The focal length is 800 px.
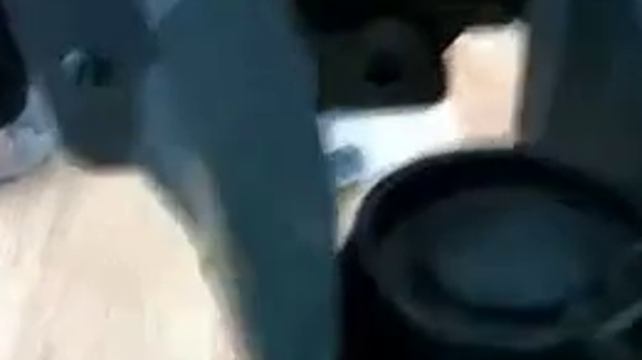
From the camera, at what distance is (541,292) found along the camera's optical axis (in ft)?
0.224

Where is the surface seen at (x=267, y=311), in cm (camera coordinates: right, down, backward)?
(-0.4, 1.0, -6.3)

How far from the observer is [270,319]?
6.3cm

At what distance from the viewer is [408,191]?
0.281ft

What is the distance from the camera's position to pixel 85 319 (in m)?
0.208

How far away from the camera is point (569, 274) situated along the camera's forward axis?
0.070 m

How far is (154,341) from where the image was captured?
20.2 centimetres

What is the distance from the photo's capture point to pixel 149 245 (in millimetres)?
234

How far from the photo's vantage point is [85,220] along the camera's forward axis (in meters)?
0.242

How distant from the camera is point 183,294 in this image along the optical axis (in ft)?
0.710
